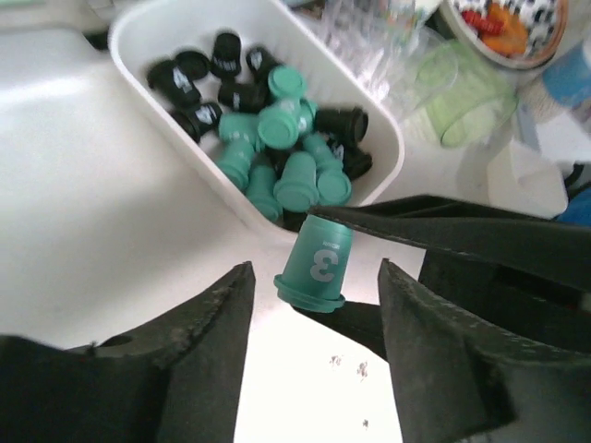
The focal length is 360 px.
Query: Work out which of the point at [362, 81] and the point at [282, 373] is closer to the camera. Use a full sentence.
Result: Of the point at [362, 81] and the point at [282, 373], nearest the camera position is the point at [282, 373].
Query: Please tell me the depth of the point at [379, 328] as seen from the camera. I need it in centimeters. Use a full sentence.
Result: Relative to the camera, the point at [379, 328] sits at a depth of 17.3 cm.
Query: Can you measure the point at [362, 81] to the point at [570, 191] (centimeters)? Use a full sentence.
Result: The distance of the point at [362, 81] from the point at [570, 191] is about 27.9 cm.
